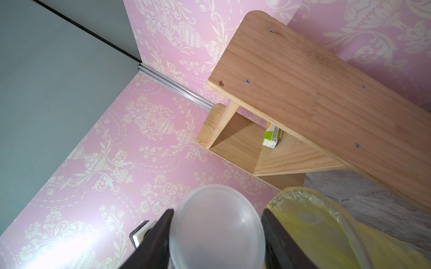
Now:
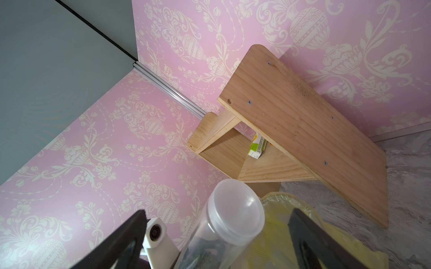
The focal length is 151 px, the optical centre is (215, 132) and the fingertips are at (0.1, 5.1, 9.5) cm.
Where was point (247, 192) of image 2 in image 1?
[234, 199]
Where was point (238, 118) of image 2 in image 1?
[236, 103]
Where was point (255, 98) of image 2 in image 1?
[254, 75]
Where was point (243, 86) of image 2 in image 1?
[239, 63]
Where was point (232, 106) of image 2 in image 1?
[225, 89]
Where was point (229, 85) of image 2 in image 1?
[220, 65]
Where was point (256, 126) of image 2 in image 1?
[258, 109]
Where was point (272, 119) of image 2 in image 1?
[279, 98]
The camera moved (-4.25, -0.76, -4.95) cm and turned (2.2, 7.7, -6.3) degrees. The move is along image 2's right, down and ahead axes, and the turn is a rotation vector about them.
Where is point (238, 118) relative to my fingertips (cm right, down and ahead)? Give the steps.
Match in image 1: (236, 103)
Lens distortion: small
With the camera's turn undone = (236, 103) rotated by (-2.2, -7.7, 6.3) degrees = (218, 111)
Disparity in x = 218 − 238 = -20 px
Pixels from centre = 218 − 215 = 3 px
Depth = (focal length × move right − pixels from centre × move ahead) / disparity = (151 × (-4.25) − 3 × (-4.95)) / (-20) = (-641.75 − (-14.85)) / (-20) = -626.9 / (-20) = 31.3 cm
Right of the camera ≈ 4.8 cm
Down from the camera ≈ -2.5 cm
From the fingertips = (right, down, depth) − fingertips = (4.8, -2.5, 31.3) − (0.1, 5.1, 9.5) = (4.7, -7.6, 21.8) cm
Between the fingers? no
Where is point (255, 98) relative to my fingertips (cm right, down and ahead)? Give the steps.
Match in image 1: (254, 75)
Lens distortion: small
With the camera's turn undone = (254, 75) rotated by (-2.2, -7.7, 6.3) degrees = (238, 86)
Disparity in x = 238 − 255 = -17 px
Pixels from centre = 238 − 215 = 23 px
Depth = (focal length × move right − pixels from centre × move ahead) / disparity = (151 × (-4.25) − 23 × (-4.95)) / (-17) = (-641.75 − (-113.85)) / (-17) = -527.9 / (-17) = 31.1 cm
Right of the camera ≈ 8.1 cm
Down from the camera ≈ -6.5 cm
From the fingertips = (right, down, depth) − fingertips = (8.1, -6.5, 31.1) − (0.1, 5.1, 9.5) = (8.0, -11.6, 21.6) cm
Between the fingers? no
